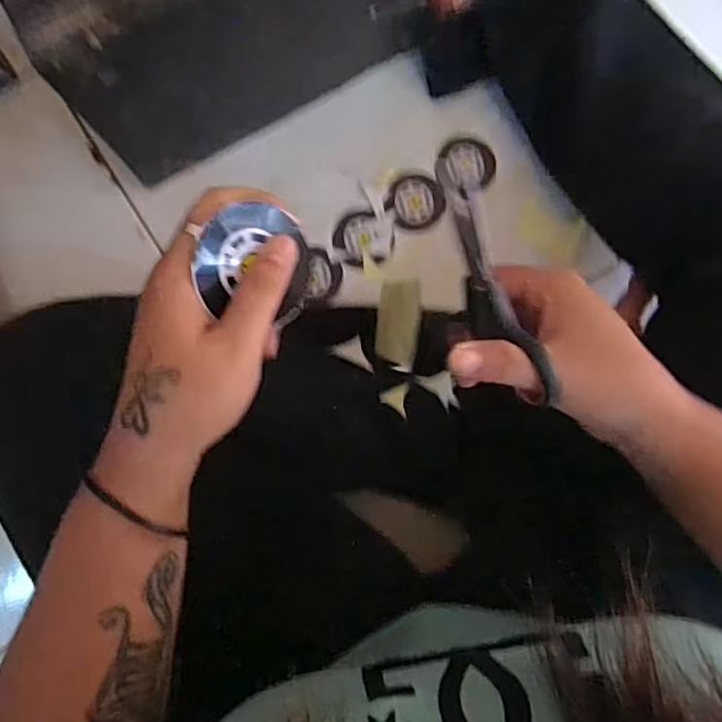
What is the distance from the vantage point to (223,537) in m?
0.479

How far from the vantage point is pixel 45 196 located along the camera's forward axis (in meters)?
0.519

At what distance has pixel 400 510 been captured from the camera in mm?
495

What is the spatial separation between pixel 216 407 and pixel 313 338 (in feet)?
0.821

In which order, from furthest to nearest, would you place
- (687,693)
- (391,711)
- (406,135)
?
(406,135), (391,711), (687,693)

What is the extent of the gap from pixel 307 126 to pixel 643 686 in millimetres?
471

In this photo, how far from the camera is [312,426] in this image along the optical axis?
50.6cm

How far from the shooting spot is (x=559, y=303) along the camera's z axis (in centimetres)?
30.2

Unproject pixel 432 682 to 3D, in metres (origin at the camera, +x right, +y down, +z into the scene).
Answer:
(0.028, 0.125, 0.246)

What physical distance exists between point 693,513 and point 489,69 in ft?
1.236

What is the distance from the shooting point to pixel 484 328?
295 mm

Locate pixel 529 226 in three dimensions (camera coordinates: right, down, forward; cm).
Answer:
(14.7, -11.8, 55.3)

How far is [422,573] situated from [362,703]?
0.820 feet

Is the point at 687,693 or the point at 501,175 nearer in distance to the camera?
the point at 687,693

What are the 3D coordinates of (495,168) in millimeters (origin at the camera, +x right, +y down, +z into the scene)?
(116, -166, 546)

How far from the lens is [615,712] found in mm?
217

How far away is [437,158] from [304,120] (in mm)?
118

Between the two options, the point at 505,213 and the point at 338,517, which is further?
the point at 505,213

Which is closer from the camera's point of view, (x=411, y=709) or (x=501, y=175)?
(x=411, y=709)

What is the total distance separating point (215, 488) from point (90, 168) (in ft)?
0.952

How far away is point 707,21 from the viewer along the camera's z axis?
57.1cm

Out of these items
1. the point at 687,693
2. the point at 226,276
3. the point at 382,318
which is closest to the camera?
the point at 687,693

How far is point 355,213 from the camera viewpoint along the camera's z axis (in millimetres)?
543
